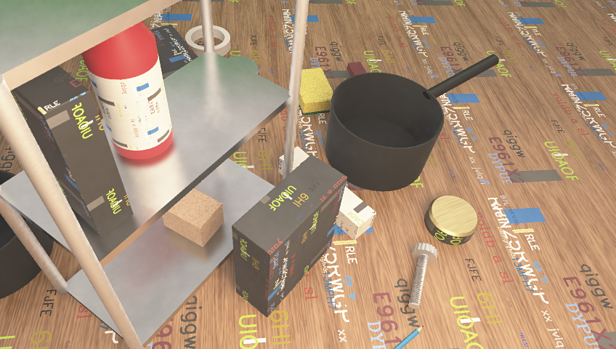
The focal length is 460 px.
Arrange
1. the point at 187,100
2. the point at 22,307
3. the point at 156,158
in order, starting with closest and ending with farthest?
the point at 156,158 < the point at 187,100 < the point at 22,307

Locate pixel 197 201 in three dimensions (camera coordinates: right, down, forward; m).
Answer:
(-0.168, 0.042, 0.694)

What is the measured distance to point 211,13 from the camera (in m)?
0.62

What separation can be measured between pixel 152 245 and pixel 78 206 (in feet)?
0.88

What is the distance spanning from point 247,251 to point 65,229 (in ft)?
0.75

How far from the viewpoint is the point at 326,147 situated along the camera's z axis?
0.86 meters

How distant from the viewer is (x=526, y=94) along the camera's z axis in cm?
104.9

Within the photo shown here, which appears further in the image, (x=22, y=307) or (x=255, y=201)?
(x=255, y=201)

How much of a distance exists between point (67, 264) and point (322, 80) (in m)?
0.58

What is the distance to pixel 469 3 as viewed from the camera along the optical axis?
4.278 ft

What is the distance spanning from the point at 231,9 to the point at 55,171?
0.86 metres

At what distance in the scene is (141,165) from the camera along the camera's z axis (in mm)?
515

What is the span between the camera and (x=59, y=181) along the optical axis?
1.416 feet

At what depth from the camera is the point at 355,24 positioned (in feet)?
3.86

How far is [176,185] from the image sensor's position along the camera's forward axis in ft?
1.65

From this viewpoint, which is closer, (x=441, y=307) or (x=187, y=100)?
(x=187, y=100)

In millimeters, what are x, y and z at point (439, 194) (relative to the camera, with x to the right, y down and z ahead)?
(240, 37, 832)

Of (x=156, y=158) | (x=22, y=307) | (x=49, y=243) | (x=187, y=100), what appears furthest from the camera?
(x=49, y=243)

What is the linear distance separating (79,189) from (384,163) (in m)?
0.49

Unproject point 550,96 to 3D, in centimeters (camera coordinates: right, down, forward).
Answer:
(56.1, -18.1, 105.4)

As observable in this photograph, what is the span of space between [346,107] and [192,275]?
0.44 m

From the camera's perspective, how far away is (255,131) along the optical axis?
0.58m
